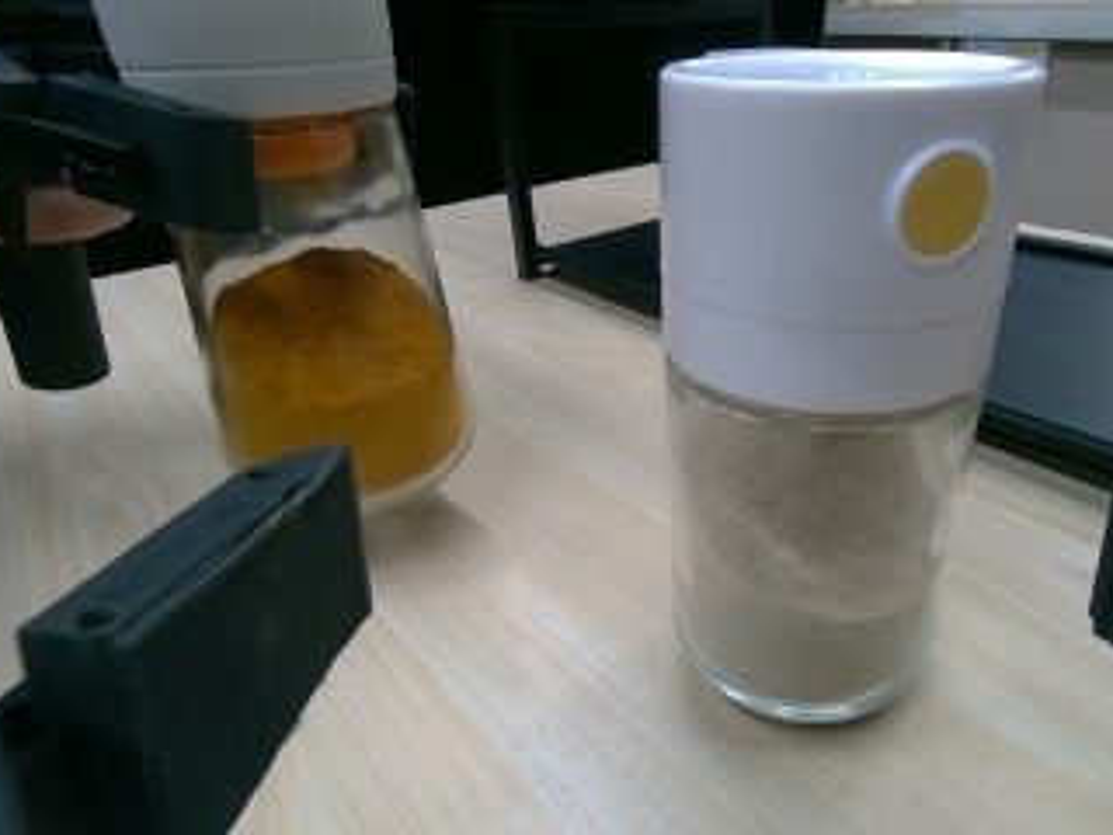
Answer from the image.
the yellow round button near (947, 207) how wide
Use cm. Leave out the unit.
1.4
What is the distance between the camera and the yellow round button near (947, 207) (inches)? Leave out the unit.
4.3
